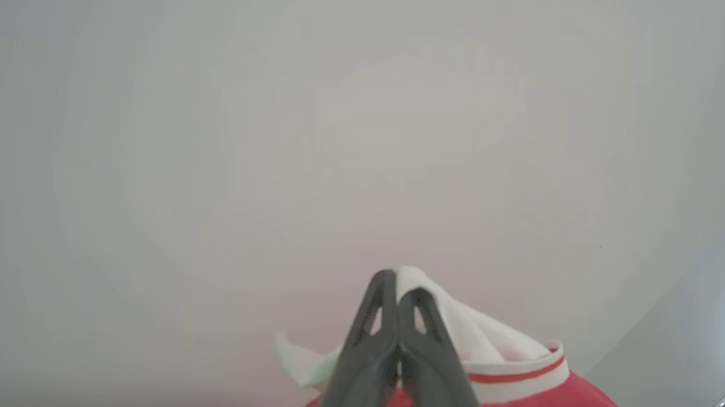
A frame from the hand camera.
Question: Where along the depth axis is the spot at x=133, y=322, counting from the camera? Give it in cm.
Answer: 30.7 centimetres

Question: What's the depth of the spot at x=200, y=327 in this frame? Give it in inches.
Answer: 12.7 inches

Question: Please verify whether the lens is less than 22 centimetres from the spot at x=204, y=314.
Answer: Nope

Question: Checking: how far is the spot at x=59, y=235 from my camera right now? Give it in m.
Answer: 0.277 metres

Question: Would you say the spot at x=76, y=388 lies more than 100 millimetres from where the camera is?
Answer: Yep

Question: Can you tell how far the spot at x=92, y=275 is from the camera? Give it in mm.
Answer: 288 millimetres

